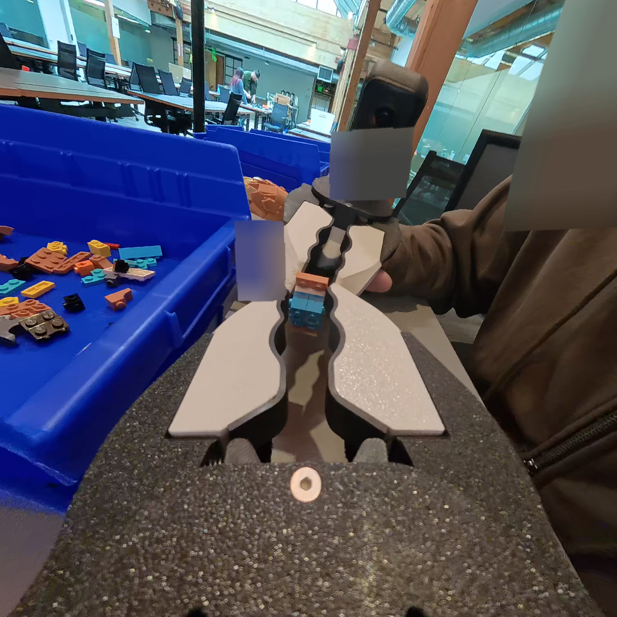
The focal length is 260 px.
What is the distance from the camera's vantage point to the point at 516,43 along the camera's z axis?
317.0 centimetres

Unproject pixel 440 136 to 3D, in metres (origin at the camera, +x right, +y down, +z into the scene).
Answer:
(1.823, -2.367, 3.568)

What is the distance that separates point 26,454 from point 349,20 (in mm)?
7289

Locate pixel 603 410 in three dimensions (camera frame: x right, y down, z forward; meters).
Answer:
(0.200, 0.070, 0.176)

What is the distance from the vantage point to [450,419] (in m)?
0.065

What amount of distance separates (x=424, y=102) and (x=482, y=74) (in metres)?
4.456

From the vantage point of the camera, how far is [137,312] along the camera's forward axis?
0.373 feet

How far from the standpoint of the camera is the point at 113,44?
4.880m

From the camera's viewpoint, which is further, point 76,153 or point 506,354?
point 506,354

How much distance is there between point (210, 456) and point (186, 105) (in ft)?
14.607

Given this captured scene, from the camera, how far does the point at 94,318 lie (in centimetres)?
17.5

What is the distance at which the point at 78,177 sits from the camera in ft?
0.723

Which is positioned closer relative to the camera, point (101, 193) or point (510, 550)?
point (510, 550)

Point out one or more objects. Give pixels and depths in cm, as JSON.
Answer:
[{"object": "blue bin", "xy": [133, 334], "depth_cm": 10.4}]

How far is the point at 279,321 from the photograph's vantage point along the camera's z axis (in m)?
0.101

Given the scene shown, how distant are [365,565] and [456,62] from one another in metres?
5.518

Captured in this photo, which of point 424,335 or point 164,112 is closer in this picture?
point 424,335

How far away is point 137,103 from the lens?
2.258 m
